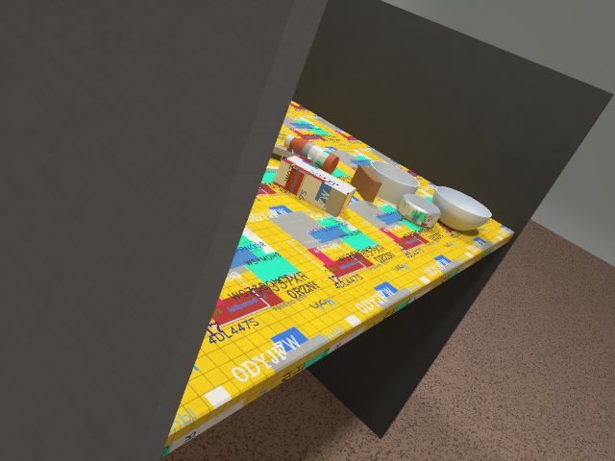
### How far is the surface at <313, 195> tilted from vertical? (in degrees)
0

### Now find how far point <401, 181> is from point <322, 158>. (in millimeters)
214

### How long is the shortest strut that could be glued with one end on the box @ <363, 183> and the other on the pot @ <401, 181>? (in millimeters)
14

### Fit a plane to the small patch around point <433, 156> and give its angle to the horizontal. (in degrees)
90

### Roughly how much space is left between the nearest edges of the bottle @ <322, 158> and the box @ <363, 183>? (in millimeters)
43

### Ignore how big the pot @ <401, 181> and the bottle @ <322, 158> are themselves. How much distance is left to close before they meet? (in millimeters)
69

